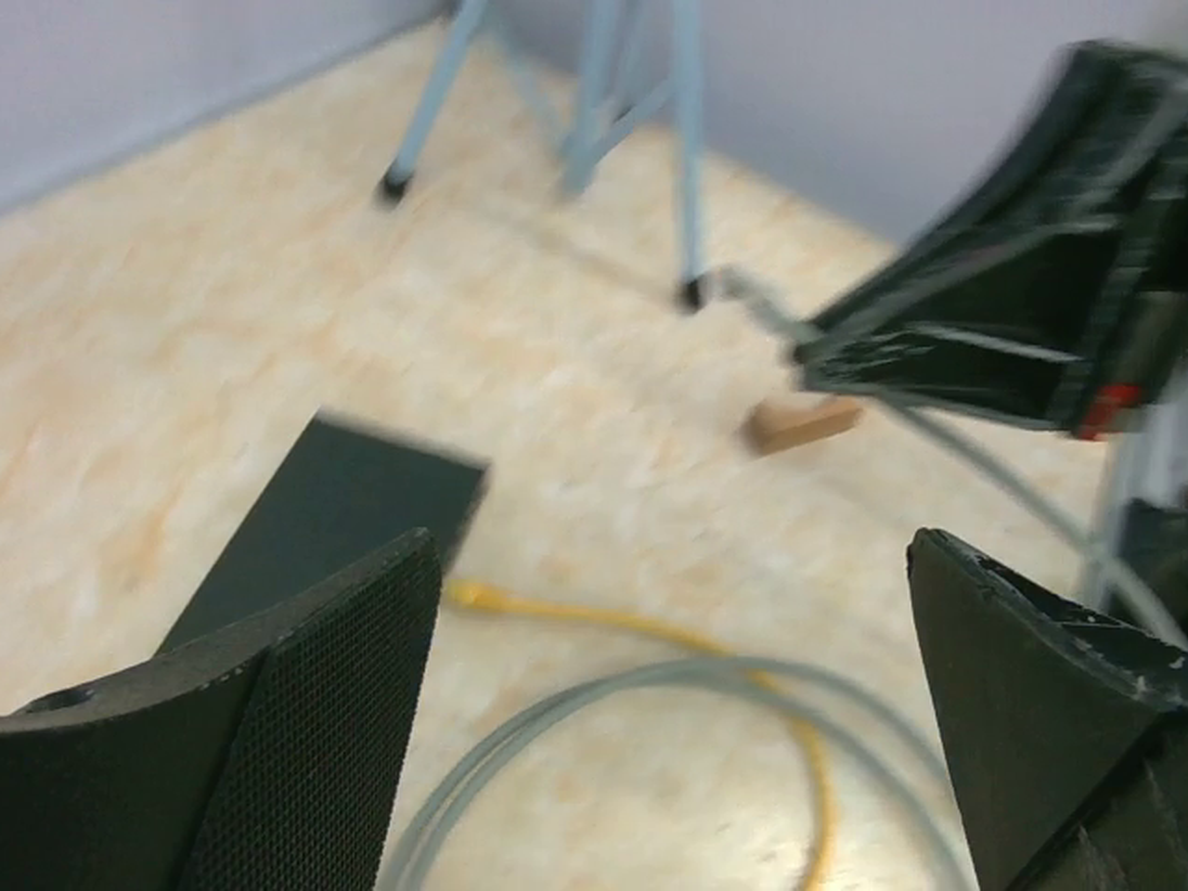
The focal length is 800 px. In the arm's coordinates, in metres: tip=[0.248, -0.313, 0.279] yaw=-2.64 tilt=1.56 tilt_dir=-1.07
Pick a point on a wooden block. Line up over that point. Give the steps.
Wooden block: pixel (786, 426)
Going straight down, the gripper lands at: (562, 869)
Error right in the image ≈ 0.116 m
Error up in the image ≈ 0.252 m
Image right, in the arm's axes = (cos(yaw), sin(yaw)) = (cos(-2.64), sin(-2.64)) = (-0.877, -0.481)
Image up, in the arm's axes = (-sin(yaw), cos(yaw)) = (0.481, -0.877)
Move = error right × image right + error up × image up = 0.116 × (-0.877, -0.481) + 0.252 × (0.481, -0.877) = (0.019, -0.277) m
Target = tip + move = (0.248, -0.313) + (0.019, -0.277) = (0.267, -0.590) m
Distance to move = √(0.019² + (-0.277)²) = 0.278 m
Lined up already (within 0.02 m)? 0.278 ≥ 0.02, so no
